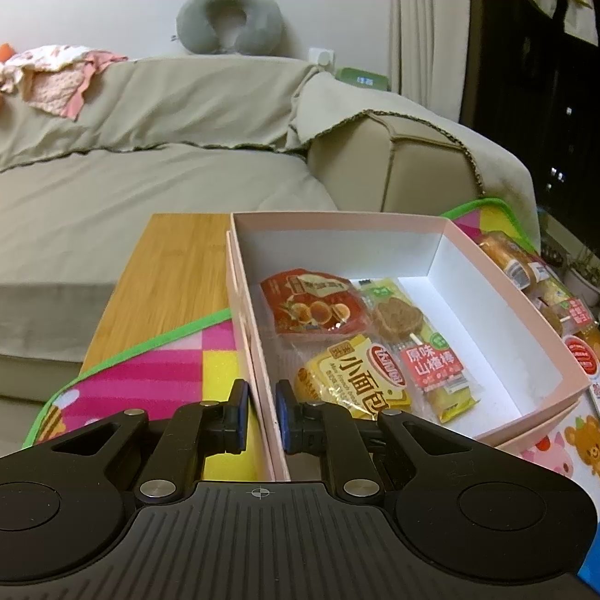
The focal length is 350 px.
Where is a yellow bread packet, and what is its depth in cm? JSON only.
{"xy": [356, 374], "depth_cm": 17.2}
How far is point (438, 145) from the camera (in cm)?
36.6
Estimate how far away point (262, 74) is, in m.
0.797
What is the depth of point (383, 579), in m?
0.036
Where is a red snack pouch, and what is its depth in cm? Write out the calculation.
Location: (305, 301)
Edges: (267, 301), (363, 302)
Span in pixels = sqrt((363 - 267)^2 + (302 - 301)^2) = 96 px
Real span ≈ 6.8 cm
Depth = focal length * real span / span in pixels = 350 * 6.8 / 96 = 24.8 cm
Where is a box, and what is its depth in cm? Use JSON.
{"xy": [531, 380], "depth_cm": 17.5}
